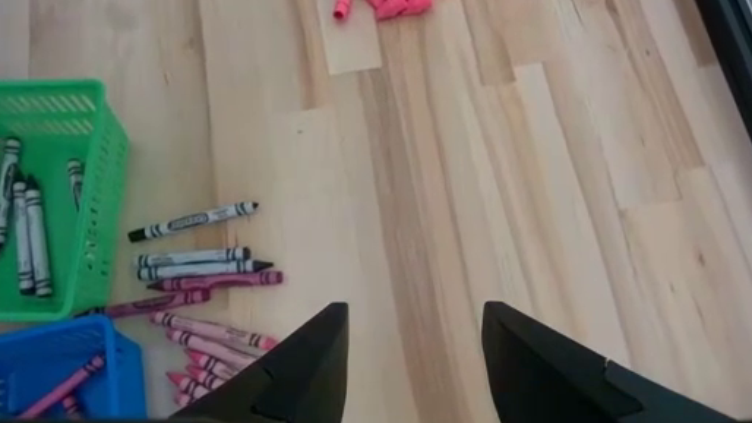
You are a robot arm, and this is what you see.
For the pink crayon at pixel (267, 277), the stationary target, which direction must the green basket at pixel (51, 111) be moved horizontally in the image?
right
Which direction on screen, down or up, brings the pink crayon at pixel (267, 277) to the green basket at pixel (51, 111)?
up
